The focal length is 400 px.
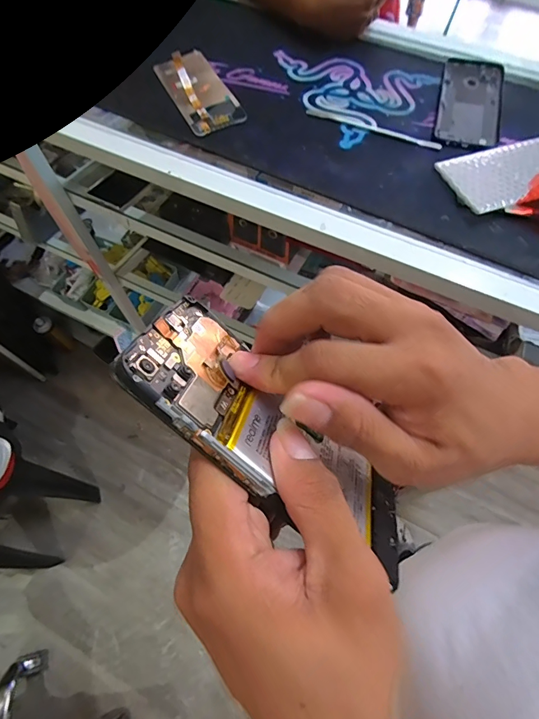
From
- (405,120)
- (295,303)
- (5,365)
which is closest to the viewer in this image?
(295,303)

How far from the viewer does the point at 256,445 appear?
171 mm

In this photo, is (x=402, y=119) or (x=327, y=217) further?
(x=402, y=119)

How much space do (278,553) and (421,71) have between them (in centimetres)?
61.3

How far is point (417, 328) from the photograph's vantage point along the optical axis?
0.17 metres

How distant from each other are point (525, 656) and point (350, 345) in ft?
0.62

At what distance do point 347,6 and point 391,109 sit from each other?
0.459ft

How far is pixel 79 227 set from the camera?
2.541 feet

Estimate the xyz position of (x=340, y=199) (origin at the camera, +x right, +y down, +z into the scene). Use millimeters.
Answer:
(77, -173, 438)

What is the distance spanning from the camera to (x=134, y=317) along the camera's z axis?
105.4 centimetres

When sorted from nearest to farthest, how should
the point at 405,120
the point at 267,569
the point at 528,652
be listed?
1. the point at 267,569
2. the point at 528,652
3. the point at 405,120

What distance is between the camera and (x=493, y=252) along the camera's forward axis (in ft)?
1.34

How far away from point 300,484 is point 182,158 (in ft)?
1.44

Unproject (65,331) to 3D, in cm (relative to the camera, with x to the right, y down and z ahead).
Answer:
(-71.5, -9.9, 141.1)

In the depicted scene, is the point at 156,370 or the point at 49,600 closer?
the point at 156,370

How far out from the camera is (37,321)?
130.9cm

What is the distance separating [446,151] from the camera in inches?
18.26

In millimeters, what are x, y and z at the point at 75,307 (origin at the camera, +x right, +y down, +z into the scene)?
(-579, -155, 1202)

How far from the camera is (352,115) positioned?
493 millimetres

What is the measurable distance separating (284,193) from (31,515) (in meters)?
1.33

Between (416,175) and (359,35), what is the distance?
0.840 feet

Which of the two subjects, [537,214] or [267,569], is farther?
[537,214]

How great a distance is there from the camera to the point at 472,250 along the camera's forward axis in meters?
0.41
